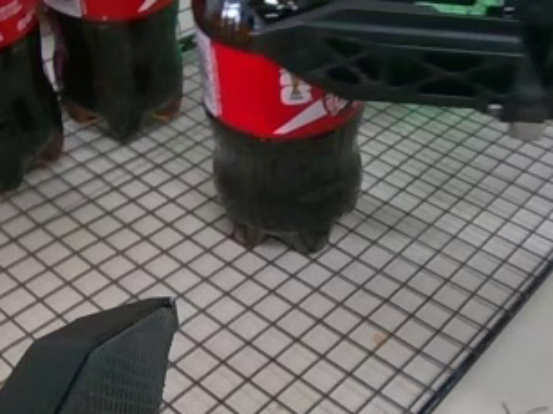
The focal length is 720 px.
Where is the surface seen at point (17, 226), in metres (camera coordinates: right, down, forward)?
(-0.108, 0.009, 0.310)

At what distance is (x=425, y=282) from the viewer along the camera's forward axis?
0.918ft

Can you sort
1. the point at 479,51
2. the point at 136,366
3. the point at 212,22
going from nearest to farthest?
the point at 136,366 → the point at 479,51 → the point at 212,22

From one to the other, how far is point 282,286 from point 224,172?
50 mm

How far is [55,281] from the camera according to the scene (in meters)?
0.29

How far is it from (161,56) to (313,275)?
5.02 inches

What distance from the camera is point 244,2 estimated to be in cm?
22.5

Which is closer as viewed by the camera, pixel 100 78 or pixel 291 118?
pixel 291 118

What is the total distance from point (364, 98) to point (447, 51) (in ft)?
0.10

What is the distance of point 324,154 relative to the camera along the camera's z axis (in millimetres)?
265

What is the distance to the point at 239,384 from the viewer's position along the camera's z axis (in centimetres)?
24.5

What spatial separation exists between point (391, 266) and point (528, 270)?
0.06m

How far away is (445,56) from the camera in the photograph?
196 millimetres

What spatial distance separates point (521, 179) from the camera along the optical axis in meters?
0.33

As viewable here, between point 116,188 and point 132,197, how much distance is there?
1.1 centimetres

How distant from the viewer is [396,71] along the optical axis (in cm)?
20.6

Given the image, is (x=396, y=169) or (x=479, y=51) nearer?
(x=479, y=51)

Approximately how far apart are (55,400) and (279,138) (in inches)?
7.47

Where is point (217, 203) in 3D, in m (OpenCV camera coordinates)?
(-0.025, -0.001, 0.320)

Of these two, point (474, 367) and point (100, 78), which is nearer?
point (474, 367)

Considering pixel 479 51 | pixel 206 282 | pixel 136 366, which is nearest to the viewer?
pixel 136 366

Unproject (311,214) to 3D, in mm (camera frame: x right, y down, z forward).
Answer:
(14, 3, 280)

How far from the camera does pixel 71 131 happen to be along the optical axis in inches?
14.20
